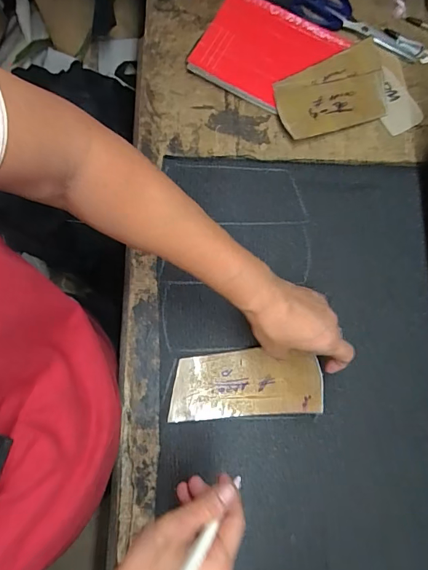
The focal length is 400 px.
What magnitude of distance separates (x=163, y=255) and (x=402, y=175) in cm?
35.7

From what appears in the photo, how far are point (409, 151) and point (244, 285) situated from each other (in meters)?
0.345

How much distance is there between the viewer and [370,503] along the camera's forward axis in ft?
1.406

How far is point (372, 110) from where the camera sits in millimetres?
535

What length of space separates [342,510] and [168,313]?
0.927 ft

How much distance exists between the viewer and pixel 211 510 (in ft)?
0.975

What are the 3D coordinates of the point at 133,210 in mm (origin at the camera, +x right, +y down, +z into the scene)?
(-63, -58, 312)

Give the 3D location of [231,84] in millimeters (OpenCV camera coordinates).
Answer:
(23, -265, 530)

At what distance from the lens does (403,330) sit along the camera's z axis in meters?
0.465

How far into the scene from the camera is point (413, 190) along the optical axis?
51.3 cm

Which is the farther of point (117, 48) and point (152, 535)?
point (117, 48)

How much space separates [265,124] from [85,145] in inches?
12.39

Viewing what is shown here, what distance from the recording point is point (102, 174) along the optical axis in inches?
11.63

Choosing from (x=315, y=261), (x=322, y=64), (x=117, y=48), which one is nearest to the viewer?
(x=315, y=261)

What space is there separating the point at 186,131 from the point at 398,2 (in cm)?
37.3

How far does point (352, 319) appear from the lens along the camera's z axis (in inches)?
18.31

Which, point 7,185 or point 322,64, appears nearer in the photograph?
point 7,185

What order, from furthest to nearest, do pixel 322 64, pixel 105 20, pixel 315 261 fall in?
pixel 105 20 > pixel 322 64 > pixel 315 261

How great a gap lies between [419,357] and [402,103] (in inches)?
13.41

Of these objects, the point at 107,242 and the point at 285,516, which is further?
the point at 107,242

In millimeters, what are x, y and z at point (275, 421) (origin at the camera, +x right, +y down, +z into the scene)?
(68, 150, 441)

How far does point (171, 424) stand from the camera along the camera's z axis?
1.424ft

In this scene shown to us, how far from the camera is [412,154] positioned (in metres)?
0.527
